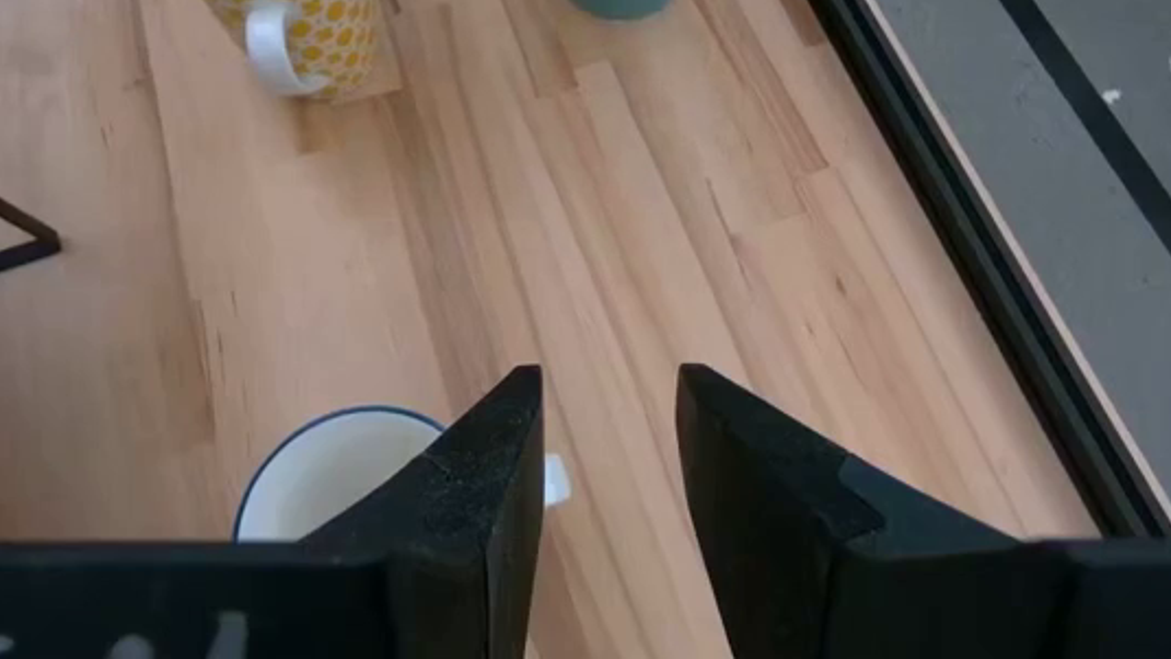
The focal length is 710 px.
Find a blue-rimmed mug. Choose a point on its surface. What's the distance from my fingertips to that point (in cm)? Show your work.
Where the fingertips would meet: at (618, 390), depth ≈ 10.9 cm
Blue-rimmed mug: at (327, 482), depth ≈ 23.3 cm
Ahead = object depth - fingertip depth = 23.3 - 10.9 = 12.4 cm
Right of the fingertips ≈ -8.4 cm
Down from the fingertips ≈ 5.2 cm
Straight-line distance = √(ahead² + right² + down²) = √(12.4² + (-8.4)² + 5.2²) = 15.9 cm
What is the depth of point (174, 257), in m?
0.369
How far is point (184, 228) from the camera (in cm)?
37.5
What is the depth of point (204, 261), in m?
0.369
